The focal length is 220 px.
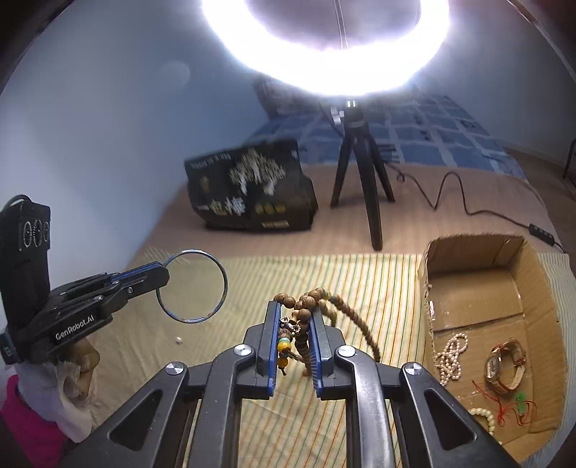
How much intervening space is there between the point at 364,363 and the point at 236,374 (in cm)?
4.5

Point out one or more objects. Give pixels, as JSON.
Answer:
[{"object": "thin metal bangle", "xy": [193, 284]}, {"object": "wristwatch", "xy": [504, 364]}, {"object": "open cardboard box", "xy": [540, 274]}, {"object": "cream bead bracelet", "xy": [485, 414]}, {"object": "pearl strand", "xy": [450, 356]}, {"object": "wooden bead necklace", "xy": [306, 306]}]

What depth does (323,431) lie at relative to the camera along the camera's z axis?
0.169 meters

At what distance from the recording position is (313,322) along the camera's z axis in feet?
0.336

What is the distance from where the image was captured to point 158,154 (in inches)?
20.71

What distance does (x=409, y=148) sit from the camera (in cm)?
49.1

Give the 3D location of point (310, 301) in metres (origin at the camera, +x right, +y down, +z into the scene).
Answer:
(0.011, 0.027, 0.117)

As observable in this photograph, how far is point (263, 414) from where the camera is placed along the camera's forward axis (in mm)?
196

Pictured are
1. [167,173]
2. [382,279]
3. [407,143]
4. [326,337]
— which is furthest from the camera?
[167,173]

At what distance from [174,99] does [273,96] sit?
0.535 meters

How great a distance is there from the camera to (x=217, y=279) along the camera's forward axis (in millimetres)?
347

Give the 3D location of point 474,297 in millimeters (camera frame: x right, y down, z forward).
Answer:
(228, 58, 198)

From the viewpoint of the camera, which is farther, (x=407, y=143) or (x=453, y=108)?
(x=453, y=108)

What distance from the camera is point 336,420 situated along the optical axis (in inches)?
6.86

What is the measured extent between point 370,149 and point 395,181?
7.11 inches

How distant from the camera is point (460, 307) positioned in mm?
199

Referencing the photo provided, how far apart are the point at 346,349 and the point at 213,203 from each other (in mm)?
373

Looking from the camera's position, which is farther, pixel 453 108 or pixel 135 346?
pixel 453 108
